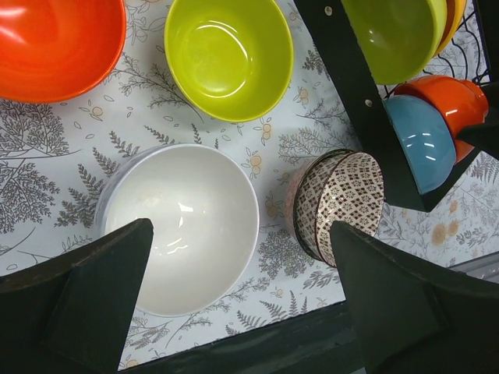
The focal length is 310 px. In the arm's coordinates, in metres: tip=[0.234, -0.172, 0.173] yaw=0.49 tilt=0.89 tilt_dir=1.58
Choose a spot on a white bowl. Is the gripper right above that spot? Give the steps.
White bowl: pixel (196, 195)
Going straight down, the gripper lands at: (171, 196)
Error right in the image: about 0.019 m
Error up in the image: about 0.000 m
Image right, in the arm's axes = (cos(yaw), sin(yaw)) = (cos(0.49), sin(0.49)) = (0.882, 0.471)
Image up, in the arm's axes = (-sin(yaw), cos(yaw)) = (-0.471, 0.882)
Move = error right * image right + error up * image up = 0.019 * (0.882, 0.471) + 0.000 * (-0.471, 0.882) = (0.017, 0.009) m
Goal = tip + move = (0.234, -0.172) + (0.017, 0.009) = (0.251, -0.163) m
Distance to move = sqrt(0.017^2 + 0.009^2) = 0.019 m
Lined up (within 0.02 m)? 0.019 < 0.02, so yes
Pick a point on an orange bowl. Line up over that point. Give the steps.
Orange bowl: pixel (61, 46)
Going straight down, the gripper lands at: (171, 196)
Error right in the image: about -0.075 m
Error up in the image: about 0.109 m
Image right, in the arm's axes = (cos(yaw), sin(yaw)) = (cos(0.49), sin(0.49)) = (0.882, 0.471)
Image up, in the arm's axes = (-sin(yaw), cos(yaw)) = (-0.471, 0.882)
Move = error right * image right + error up * image up = -0.075 * (0.882, 0.471) + 0.109 * (-0.471, 0.882) = (-0.117, 0.061) m
Goal = tip + move = (0.234, -0.172) + (-0.117, 0.061) = (0.117, -0.111) m
Distance to move = sqrt((-0.117)^2 + 0.061^2) = 0.132 m
Lined up already (within 0.02 m)? 0.132 >= 0.02, so no
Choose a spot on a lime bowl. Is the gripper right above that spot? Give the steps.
Lime bowl: pixel (229, 47)
Going straight down, the gripper lands at: (171, 196)
Error right in the image: about 0.061 m
Error up in the image: about 0.133 m
Image right, in the arm's axes = (cos(yaw), sin(yaw)) = (cos(0.49), sin(0.49)) = (0.882, 0.471)
Image up, in the arm's axes = (-sin(yaw), cos(yaw)) = (-0.471, 0.882)
Move = error right * image right + error up * image up = 0.061 * (0.882, 0.471) + 0.133 * (-0.471, 0.882) = (-0.009, 0.146) m
Goal = tip + move = (0.234, -0.172) + (-0.009, 0.146) = (0.225, -0.026) m
Distance to move = sqrt((-0.009)^2 + 0.146^2) = 0.146 m
Lined up (within 0.02 m)? 0.146 >= 0.02, so no
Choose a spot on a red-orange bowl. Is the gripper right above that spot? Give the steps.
Red-orange bowl: pixel (460, 100)
Going straight down, the gripper lands at: (171, 196)
Error right in the image: about 0.283 m
Error up in the image: about 0.091 m
Image right, in the arm's axes = (cos(yaw), sin(yaw)) = (cos(0.49), sin(0.49)) = (0.882, 0.471)
Image up, in the arm's axes = (-sin(yaw), cos(yaw)) = (-0.471, 0.882)
Move = error right * image right + error up * image up = 0.283 * (0.882, 0.471) + 0.091 * (-0.471, 0.882) = (0.207, 0.214) m
Goal = tip + move = (0.234, -0.172) + (0.207, 0.214) = (0.441, 0.042) m
Distance to move = sqrt(0.207^2 + 0.214^2) = 0.298 m
Lined up (within 0.02 m)? 0.298 >= 0.02, so no
